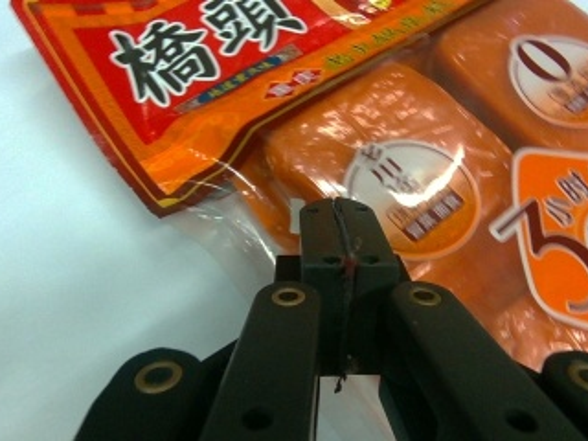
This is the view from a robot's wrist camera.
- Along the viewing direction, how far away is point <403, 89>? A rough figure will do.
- 4 inches
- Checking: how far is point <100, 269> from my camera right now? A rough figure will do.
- 5 inches
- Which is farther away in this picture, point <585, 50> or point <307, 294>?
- Point <585, 50>
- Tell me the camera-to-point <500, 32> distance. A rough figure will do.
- 5 inches
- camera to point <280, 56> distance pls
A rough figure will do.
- 5 inches
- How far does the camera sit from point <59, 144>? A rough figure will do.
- 5 inches
